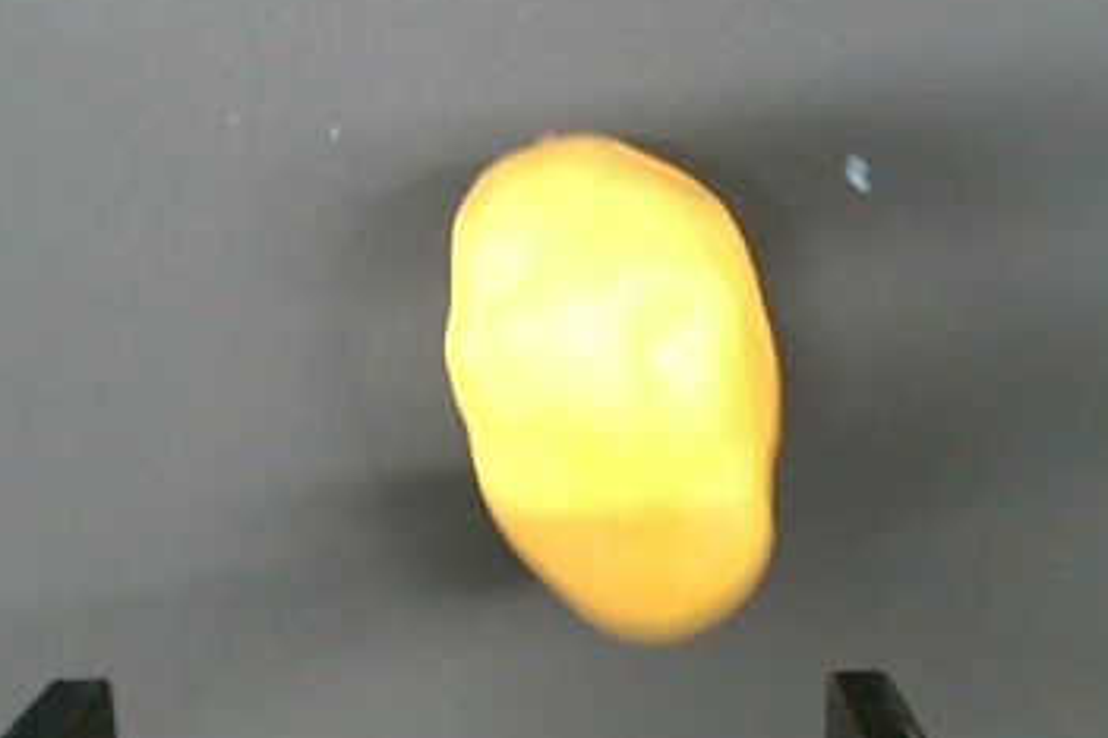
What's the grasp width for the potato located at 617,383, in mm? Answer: 59
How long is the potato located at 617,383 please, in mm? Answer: 89
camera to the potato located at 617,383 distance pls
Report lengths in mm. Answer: 202
